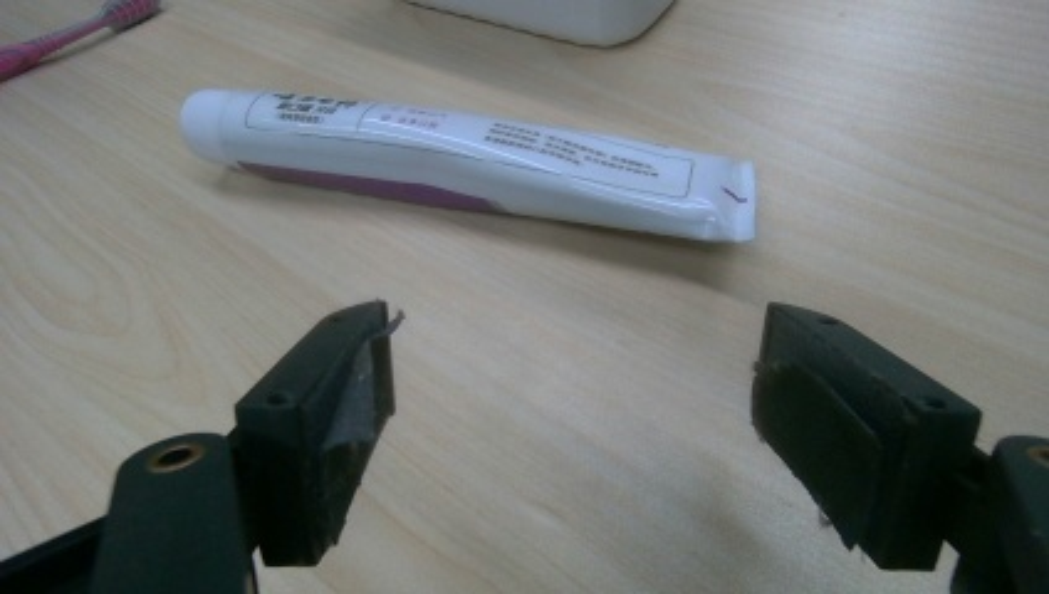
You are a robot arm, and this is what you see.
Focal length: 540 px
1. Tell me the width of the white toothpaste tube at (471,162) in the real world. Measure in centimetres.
approximately 3.0 cm
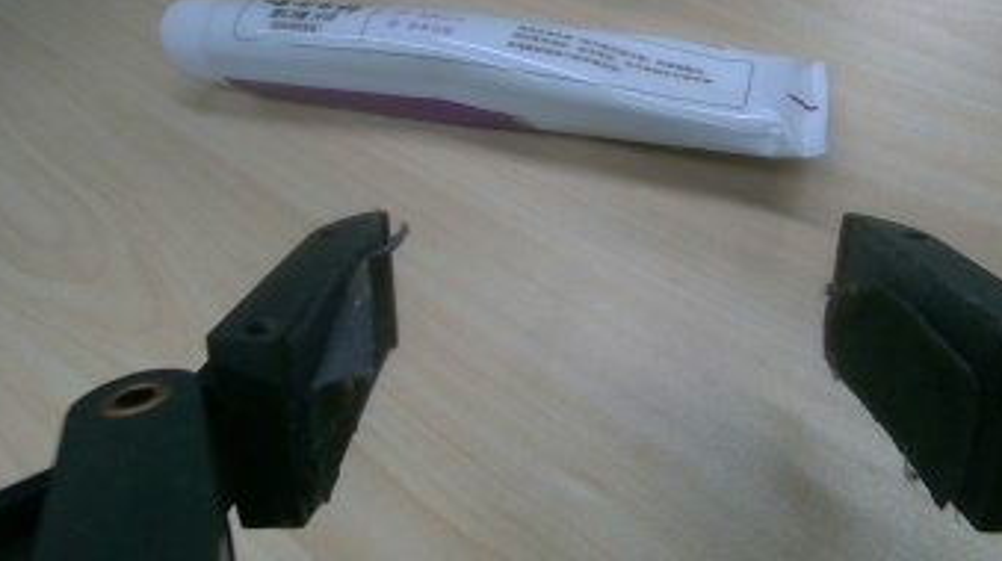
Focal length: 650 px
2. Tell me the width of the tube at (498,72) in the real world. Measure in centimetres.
approximately 2.6 cm
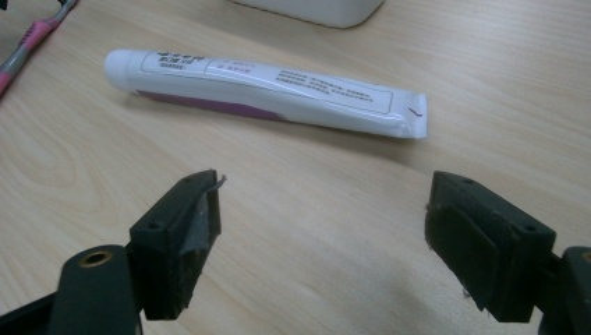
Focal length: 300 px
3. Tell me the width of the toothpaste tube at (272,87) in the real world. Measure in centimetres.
approximately 2.9 cm
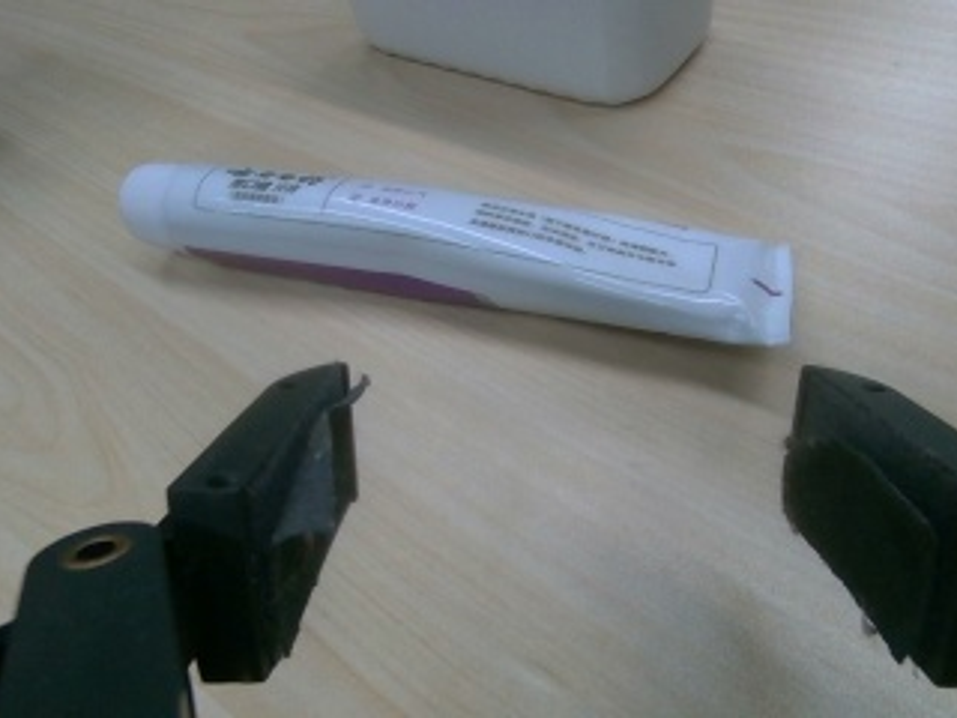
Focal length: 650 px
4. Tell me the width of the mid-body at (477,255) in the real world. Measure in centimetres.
approximately 2.4 cm
